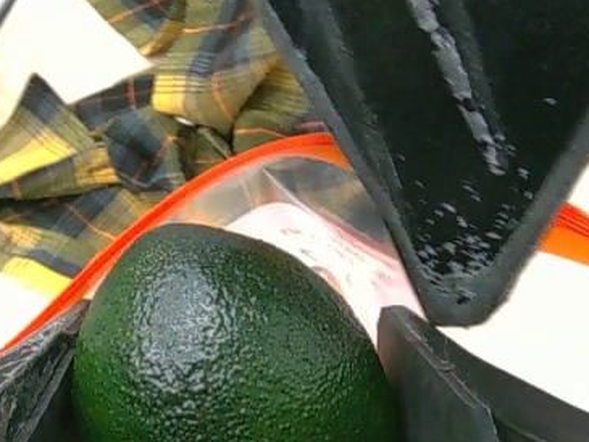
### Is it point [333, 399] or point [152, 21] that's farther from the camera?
point [152, 21]

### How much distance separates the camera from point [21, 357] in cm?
10.4

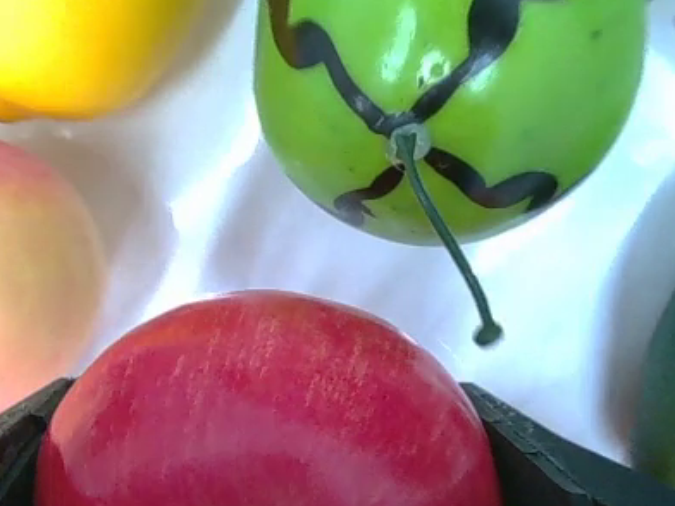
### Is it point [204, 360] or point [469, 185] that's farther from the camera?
point [469, 185]

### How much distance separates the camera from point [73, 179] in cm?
20.2

